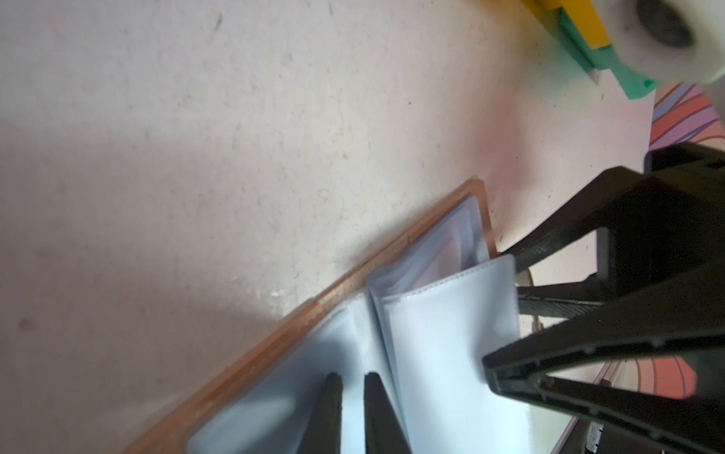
- How much distance separates the camera from the surface at (559, 107)?
- About 21.0 centimetres.
- how far between the surface at (251, 341) and the surface at (242, 17)
- About 7.6 centimetres.
- Let me know the depth of the surface at (242, 17).
- About 6.7 centimetres.
- Estimate the distance from the camera to the surface at (100, 423).
- About 6.0 centimetres.
- How far is the surface at (586, 331) from me, looking through this camera?
- About 10.2 centimetres.
- Give me the depth of the surface at (280, 300).
- About 8.4 centimetres.
- How far does the camera sit from the surface at (251, 341)?
- About 8.0 centimetres.
- Compute the depth of the surface at (251, 209) in camera coordinates.
- About 7.5 centimetres.
